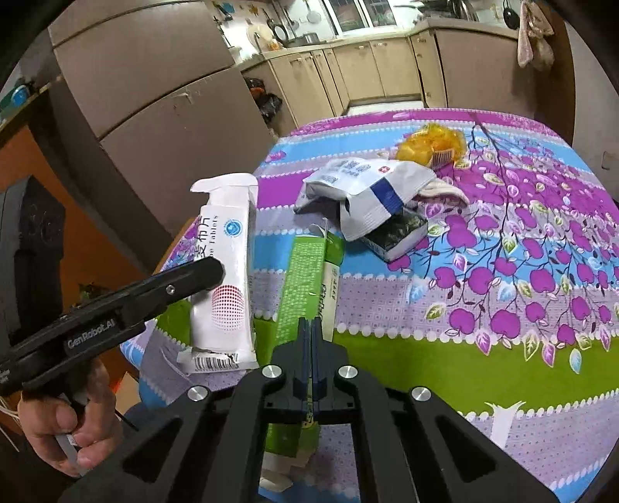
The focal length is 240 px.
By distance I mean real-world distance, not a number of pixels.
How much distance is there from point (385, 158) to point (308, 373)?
0.30 m

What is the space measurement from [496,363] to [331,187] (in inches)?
7.30

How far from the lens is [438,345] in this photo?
0.14m

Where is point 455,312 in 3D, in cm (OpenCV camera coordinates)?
(10.6, 3.5, 14.5)

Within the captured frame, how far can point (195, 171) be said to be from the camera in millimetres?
557

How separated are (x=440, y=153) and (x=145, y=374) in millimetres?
420

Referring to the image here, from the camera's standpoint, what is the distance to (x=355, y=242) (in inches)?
8.62

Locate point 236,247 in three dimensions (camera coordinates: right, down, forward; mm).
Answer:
(-50, -12, 160)

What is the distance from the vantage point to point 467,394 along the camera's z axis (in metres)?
0.11

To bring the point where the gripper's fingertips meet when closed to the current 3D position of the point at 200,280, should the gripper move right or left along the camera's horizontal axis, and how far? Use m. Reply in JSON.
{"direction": "left", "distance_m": 0.064}

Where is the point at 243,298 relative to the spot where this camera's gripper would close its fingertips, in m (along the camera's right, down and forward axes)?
(-0.044, -0.014, 0.025)

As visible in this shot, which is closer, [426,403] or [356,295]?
[426,403]

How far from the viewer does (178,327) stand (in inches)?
8.80

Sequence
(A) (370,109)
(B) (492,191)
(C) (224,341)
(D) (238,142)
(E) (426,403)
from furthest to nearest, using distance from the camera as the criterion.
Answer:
(A) (370,109) → (D) (238,142) → (B) (492,191) → (C) (224,341) → (E) (426,403)

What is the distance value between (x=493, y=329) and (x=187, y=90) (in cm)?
78.1

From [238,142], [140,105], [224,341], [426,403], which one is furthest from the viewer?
[238,142]

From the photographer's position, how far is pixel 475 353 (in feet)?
0.40

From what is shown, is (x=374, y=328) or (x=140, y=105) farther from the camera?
(x=140, y=105)

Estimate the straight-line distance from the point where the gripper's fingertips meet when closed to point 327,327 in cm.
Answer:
3.8

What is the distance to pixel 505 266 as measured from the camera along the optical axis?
0.481 feet

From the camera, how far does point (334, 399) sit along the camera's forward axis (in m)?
0.07

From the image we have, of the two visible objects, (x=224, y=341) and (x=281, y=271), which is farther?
(x=281, y=271)

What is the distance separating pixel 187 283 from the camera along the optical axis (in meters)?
0.12

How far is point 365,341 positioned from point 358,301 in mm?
34

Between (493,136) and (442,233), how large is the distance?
26.9cm

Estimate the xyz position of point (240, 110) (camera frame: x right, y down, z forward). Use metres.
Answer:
(-0.230, -0.526, 0.666)

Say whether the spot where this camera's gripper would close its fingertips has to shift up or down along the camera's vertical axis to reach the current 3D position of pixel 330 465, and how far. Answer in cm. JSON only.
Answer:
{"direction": "down", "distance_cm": 8.9}
